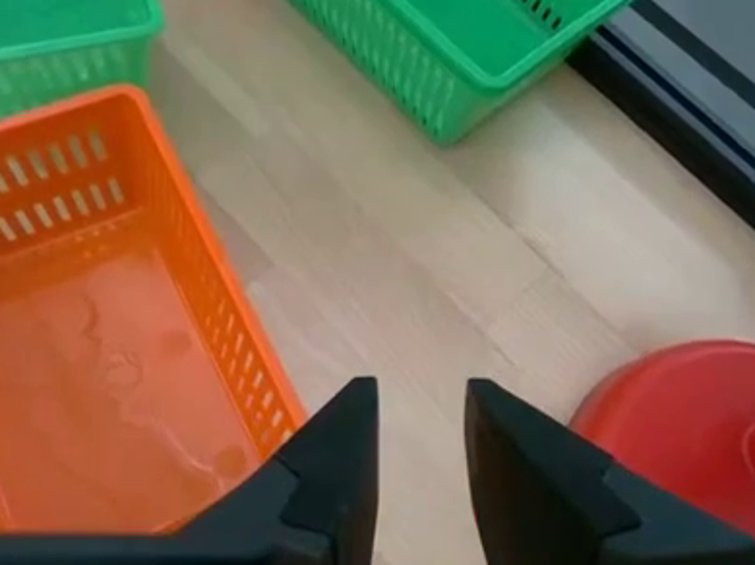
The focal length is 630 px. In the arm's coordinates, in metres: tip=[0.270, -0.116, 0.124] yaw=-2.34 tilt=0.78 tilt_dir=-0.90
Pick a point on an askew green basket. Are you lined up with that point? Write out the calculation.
Askew green basket: at (386, 4)
Where the gripper would land if lowered vertically: (349, 508)
Gap right in the image ≈ 0.007 m
Gap up in the image ≈ 0.187 m
Image right, in the arm's axes = (cos(yaw), sin(yaw)) = (cos(-2.34), sin(-2.34)) = (-0.696, -0.718)
Image up, in the arm's axes = (-sin(yaw), cos(yaw)) = (0.718, -0.696)
Move = gap right × image right + gap up × image up = 0.007 × (-0.696, -0.718) + 0.187 × (0.718, -0.696) = (0.129, -0.135) m
Goal = tip + move = (0.270, -0.116) + (0.129, -0.135) = (0.399, -0.251) m
Distance to move = √(0.129² + (-0.135)²) = 0.187 m
Lined up (within 0.02 m)? 0.187 ≥ 0.02, so no
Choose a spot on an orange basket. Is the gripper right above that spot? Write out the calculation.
Orange basket: at (62, 397)
Where the gripper would land if lowered vertically: (349, 508)
Gap right in the image ≈ -0.108 m
Gap up in the image ≈ 0.039 m
Image right, in the arm's axes = (cos(yaw), sin(yaw)) = (cos(-2.34), sin(-2.34)) = (-0.696, -0.718)
Image up, in the arm's axes = (-sin(yaw), cos(yaw)) = (0.718, -0.696)
Move = gap right × image right + gap up × image up = -0.108 × (-0.696, -0.718) + 0.039 × (0.718, -0.696) = (0.103, 0.050) m
Goal = tip + move = (0.270, -0.116) + (0.103, 0.050) = (0.373, -0.066) m
Distance to move = √(0.103² + 0.050²) = 0.114 m
Lined up (within 0.02 m)? 0.114 ≥ 0.02, so no
